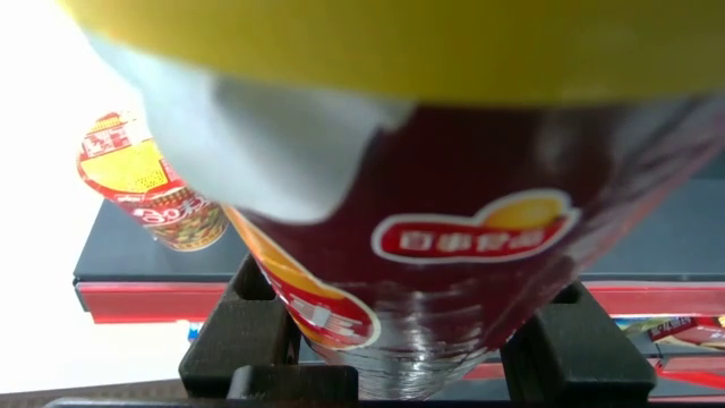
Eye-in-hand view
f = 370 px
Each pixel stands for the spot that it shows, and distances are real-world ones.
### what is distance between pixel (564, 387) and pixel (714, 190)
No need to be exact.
around 0.52 m

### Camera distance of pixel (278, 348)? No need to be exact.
around 0.08 m

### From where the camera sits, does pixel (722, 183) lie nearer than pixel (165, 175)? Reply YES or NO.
NO

